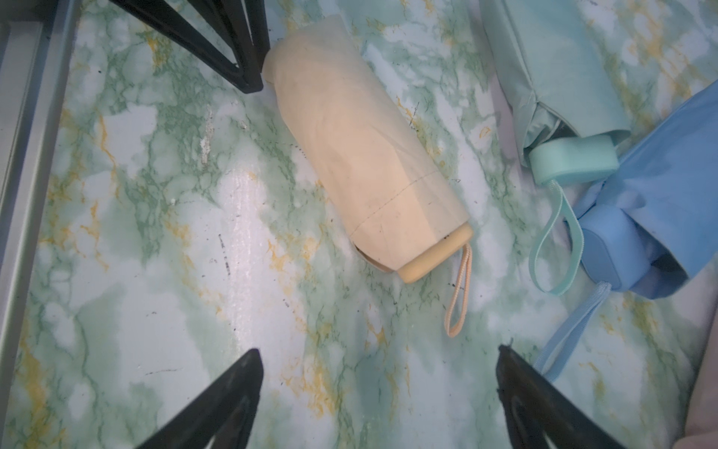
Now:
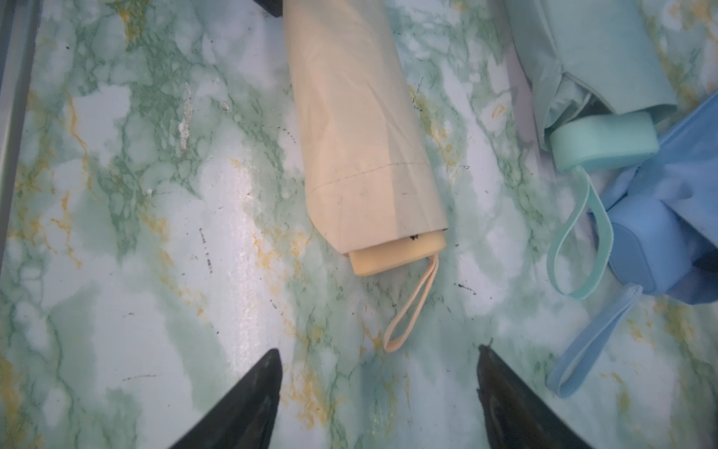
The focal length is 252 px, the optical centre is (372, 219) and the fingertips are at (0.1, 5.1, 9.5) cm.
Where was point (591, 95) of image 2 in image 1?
[560, 121]
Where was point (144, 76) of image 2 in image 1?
[170, 97]
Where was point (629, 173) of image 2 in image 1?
[597, 186]
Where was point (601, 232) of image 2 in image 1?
[574, 237]
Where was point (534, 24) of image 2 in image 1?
[512, 61]
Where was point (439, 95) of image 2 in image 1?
[433, 118]
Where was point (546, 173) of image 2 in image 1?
[527, 186]
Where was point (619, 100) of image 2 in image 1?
[583, 126]
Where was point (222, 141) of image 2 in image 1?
[240, 156]
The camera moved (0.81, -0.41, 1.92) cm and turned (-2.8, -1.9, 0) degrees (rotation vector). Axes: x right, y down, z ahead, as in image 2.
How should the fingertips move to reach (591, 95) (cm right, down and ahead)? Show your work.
Same point in image 1: (560, 121)
Lens distortion: small, but non-square pixels can throw off triangulation
Estimated depth ~ 13.5 cm
Right of the camera ~ 11.7 cm
Down from the camera ~ -6.2 cm
Offset = (right, down, depth) - fingertips = (11.7, -6.2, 13.5) - (0.1, 5.1, 9.5) = (11.6, -11.3, 4.0) cm
Would closing now pinch that exact spot? no
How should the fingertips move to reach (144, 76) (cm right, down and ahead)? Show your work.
Same point in image 1: (170, 97)
Lens distortion: small
Corrected for the turn = (170, 97) rotated by (2.8, 1.9, 0) degrees = (179, 85)
Shift in x = 179 - 144 = 35 px
Pixels from centre = 179 - 372 = -193 px
Depth = (focal length * move right - pixels from centre * move ahead) / shift = (252 * 0.81 - (-193) * 1.92) / 35 = (204.12 - (-370.56)) / 35 = 574.68 / 35 = 16.4 cm
Right of the camera ~ -15.0 cm
Down from the camera ~ -8.8 cm
Offset = (right, down, depth) - fingertips = (-15.0, -8.8, 16.4) - (0.1, 5.1, 9.5) = (-15.1, -13.9, 6.9) cm
Would closing now pinch that exact spot? no
